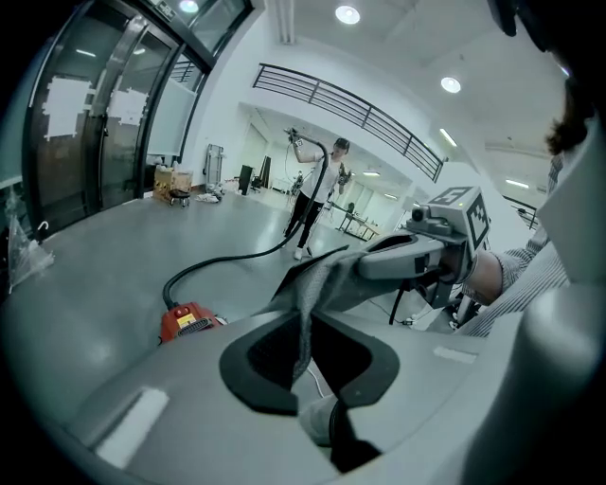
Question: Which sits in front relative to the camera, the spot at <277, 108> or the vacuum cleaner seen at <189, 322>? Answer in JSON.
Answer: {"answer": "vacuum cleaner seen at <189, 322>"}

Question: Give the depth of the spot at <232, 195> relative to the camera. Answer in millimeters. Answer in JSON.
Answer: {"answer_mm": 3524}

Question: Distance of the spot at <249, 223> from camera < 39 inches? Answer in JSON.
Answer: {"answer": false}

